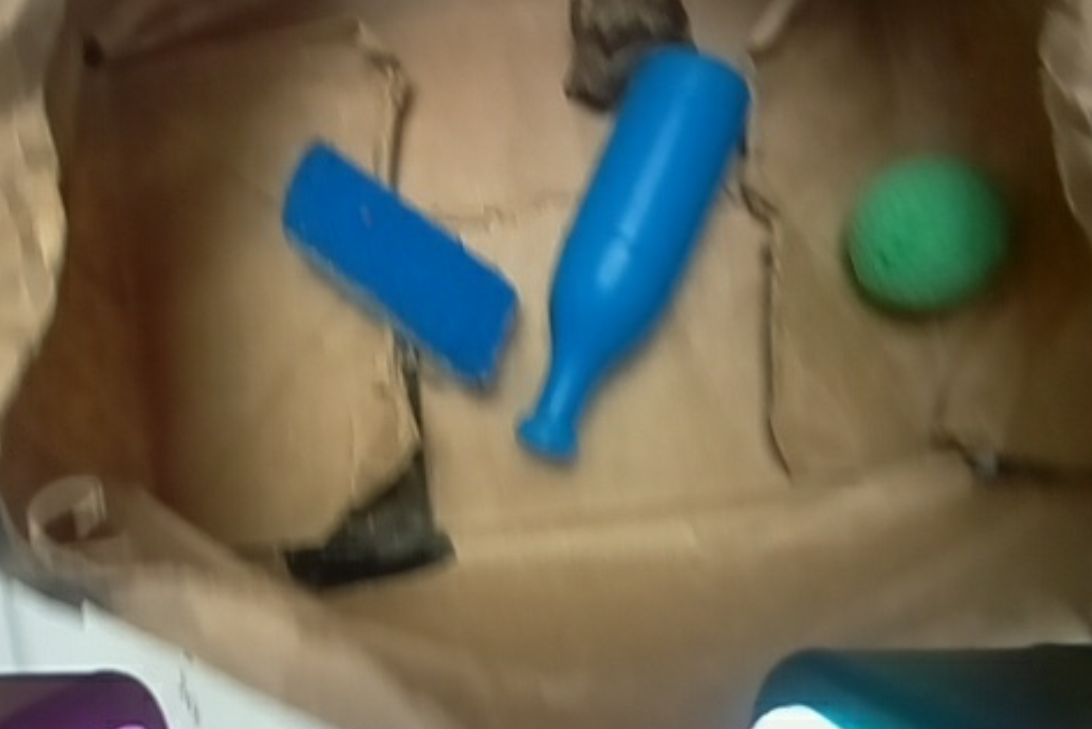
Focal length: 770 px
<question>If the blue bottle located at (685,107) were pushed toward the right edge of the photo, would it get horizontally farther from the green ball?</question>
<answer>No</answer>
<question>In a NumPy image array indexed as img[row, col] with row 0 at the top, is the row index of the blue bottle located at (685,107) larger than that of the green ball?</question>
<answer>No</answer>
<question>Suppose the green ball gets towed away from the blue bottle located at (685,107). Which side of the green ball is at the front, left or right?</question>
<answer>Right</answer>
<question>Reading the photo row by row from the bottom, which of the green ball or the blue bottle located at (685,107) would you reach first?</question>
<answer>The green ball</answer>
